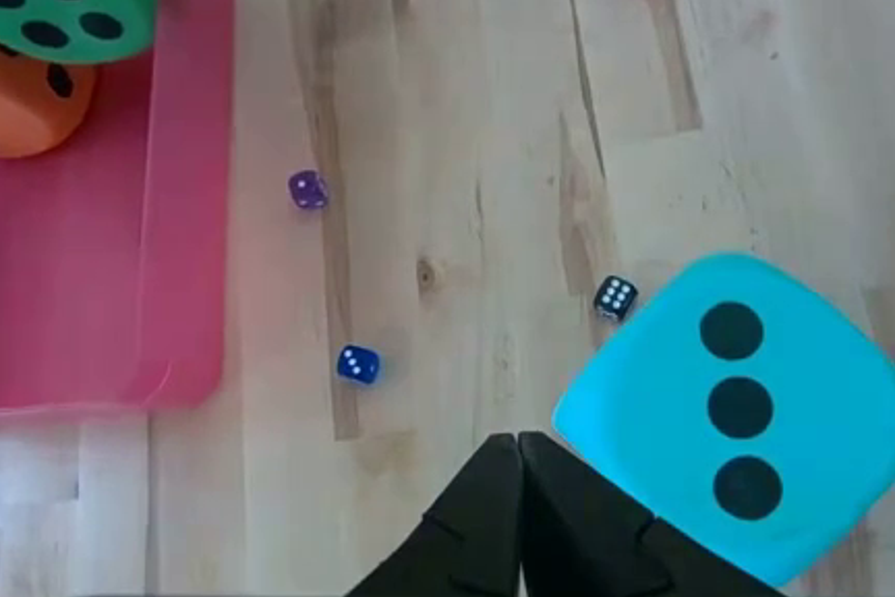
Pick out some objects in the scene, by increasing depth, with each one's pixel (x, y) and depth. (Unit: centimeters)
1. small black die: [616, 297]; 26.2 cm
2. small blue die: [355, 363]; 28.2 cm
3. small purple die: [307, 187]; 30.7 cm

